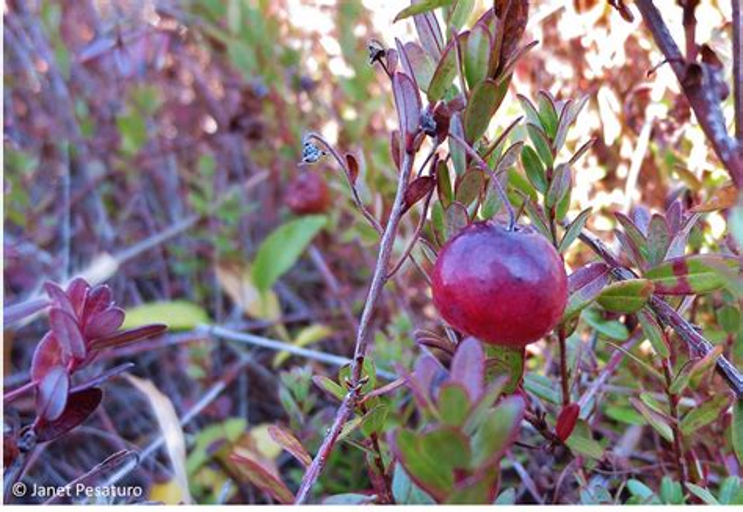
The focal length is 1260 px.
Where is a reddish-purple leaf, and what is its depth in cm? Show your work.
Position in the image: (127, 337)
Endpoints: (91, 346), (166, 326)
Apparent span = sqrt((166 - 91)**2 + (346 - 326)**2) = 78 px
Real span ~ 1.0 cm
Depth = focal length * real span / apparent span = 1260 * 1.0 / 78 = 16.2 cm
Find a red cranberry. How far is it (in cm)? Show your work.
Position in the image: (500, 284)
Endpoints: (436, 265), (565, 304)
Apparent span = sqrt((565 - 436)**2 + (304 - 265)**2) = 135 px
Real span ~ 1.5 cm
Depth = focal length * real span / apparent span = 1260 * 1.5 / 135 = 14.0 cm
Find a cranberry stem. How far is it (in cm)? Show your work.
Position in the image: (492, 177)
Endpoints: (450, 132), (514, 226)
Apparent span = sqrt((514 - 450)**2 + (226 - 132)**2) = 114 px
Real span ~ 1.3 cm
Depth = focal length * real span / apparent span = 1260 * 1.3 / 114 = 14.4 cm
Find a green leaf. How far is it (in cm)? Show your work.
Position in the image: (692, 274)
Endpoints: (646, 277), (739, 266)
Apparent span = sqrt((739 - 646)**2 + (277 - 266)**2) = 94 px
Real span ~ 1.2 cm
Depth = focal length * real span / apparent span = 1260 * 1.2 / 94 = 16.1 cm
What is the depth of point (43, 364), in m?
0.17
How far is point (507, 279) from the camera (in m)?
0.14
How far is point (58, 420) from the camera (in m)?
0.16
